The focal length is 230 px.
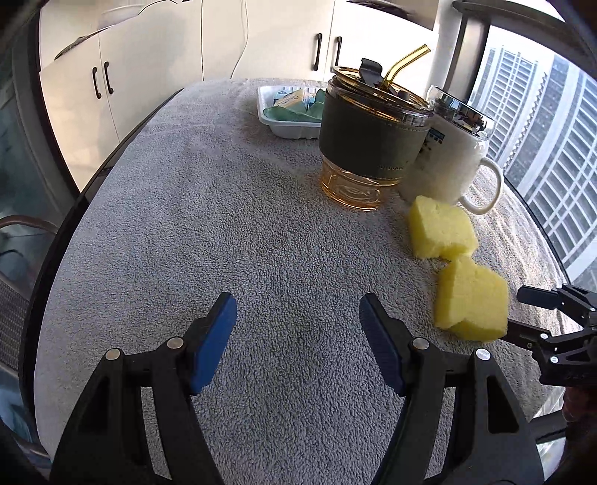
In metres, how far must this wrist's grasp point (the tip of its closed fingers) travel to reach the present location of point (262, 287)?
0.026

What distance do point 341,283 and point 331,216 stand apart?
0.207 feet

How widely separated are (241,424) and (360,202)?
18.8cm

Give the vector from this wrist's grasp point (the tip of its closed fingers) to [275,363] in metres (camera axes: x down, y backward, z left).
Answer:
(0.036, 0.014, 0.011)

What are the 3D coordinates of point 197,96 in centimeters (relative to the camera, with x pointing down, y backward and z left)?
(-30.8, -39.4, 21.2)

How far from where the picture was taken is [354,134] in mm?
144

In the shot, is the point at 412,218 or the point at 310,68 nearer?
the point at 412,218

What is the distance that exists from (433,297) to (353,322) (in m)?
0.070

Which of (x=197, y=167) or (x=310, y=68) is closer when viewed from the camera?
(x=197, y=167)

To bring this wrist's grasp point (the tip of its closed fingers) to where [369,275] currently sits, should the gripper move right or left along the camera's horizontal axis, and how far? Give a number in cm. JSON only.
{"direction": "right", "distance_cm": 5.4}

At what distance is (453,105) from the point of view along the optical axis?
0.450 feet

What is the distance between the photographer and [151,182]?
0.205m

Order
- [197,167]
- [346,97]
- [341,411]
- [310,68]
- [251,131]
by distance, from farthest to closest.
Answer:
[310,68], [251,131], [197,167], [346,97], [341,411]

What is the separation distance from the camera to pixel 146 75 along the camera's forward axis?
476mm

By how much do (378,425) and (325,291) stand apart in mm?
95

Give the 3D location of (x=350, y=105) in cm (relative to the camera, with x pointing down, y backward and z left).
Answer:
(-8.9, -13.2, -3.6)

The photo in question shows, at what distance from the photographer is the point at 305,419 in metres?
0.097

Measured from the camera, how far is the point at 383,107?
12.3 cm

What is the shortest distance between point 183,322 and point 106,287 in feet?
0.247

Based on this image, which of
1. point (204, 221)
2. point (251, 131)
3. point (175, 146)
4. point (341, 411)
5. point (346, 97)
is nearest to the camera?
point (341, 411)

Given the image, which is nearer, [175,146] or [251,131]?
[175,146]

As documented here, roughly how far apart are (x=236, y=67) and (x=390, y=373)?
764mm

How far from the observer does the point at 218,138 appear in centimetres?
26.4

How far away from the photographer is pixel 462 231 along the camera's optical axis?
0.532 feet

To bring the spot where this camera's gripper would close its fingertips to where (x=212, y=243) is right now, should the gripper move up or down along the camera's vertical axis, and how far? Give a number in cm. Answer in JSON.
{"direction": "up", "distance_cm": 3.2}

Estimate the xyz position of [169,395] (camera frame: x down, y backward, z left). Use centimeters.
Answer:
(4.6, -4.8, 3.7)

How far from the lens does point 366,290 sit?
15.1 centimetres
